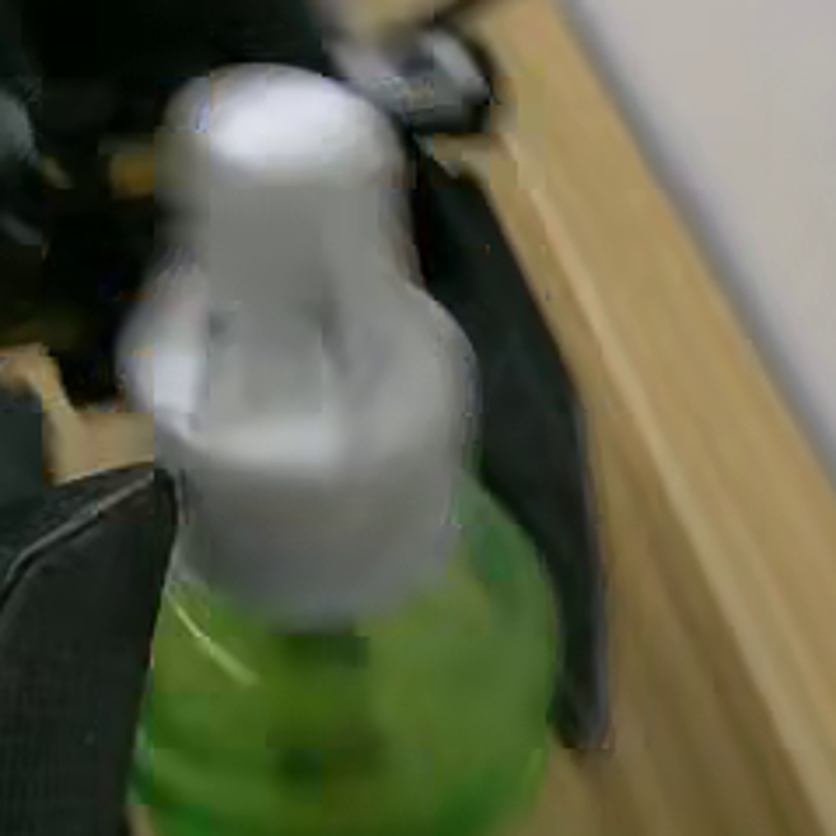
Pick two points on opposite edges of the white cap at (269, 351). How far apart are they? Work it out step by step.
Real size ≈ 2.6 cm
Endpoints: (129, 393), (431, 304)
Size in pixels = √((431 - 129)² + (393 - 304)²) = 315 px
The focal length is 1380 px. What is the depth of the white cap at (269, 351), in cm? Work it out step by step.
Distance = focal length · real size / size in pixels = 1380 · 2.6 / 315 = 11.4 cm
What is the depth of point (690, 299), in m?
0.469
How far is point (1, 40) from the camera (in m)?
0.152
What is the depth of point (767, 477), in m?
0.411
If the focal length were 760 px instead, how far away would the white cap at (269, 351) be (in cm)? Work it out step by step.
Distance = focal length · real size / size in pixels = 760 · 2.6 / 315 = 6.3 cm
